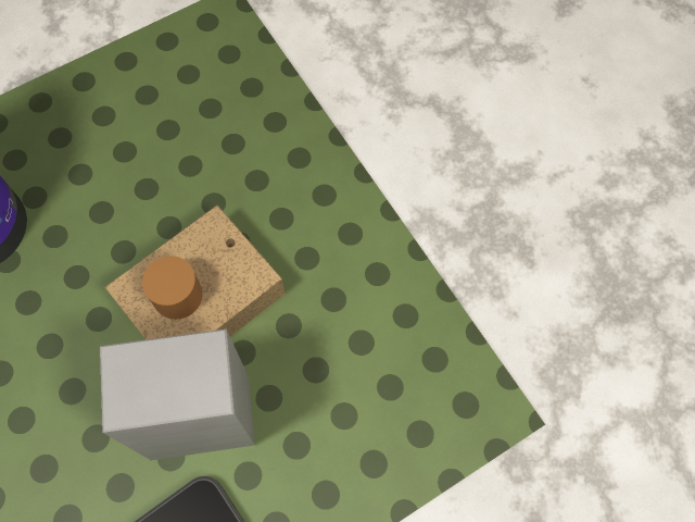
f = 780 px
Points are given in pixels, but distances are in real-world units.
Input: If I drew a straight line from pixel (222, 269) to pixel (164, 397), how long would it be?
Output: About 4 inches.
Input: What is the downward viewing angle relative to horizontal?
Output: About 69°.
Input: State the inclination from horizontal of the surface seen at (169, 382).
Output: About 0°.
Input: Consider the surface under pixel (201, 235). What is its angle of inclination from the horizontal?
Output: About 0°.
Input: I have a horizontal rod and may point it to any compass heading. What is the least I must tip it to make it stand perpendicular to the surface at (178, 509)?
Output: About 90°.
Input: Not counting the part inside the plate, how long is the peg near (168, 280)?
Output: About 1 inch.
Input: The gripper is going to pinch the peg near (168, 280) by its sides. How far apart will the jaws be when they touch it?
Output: About 1 inch.
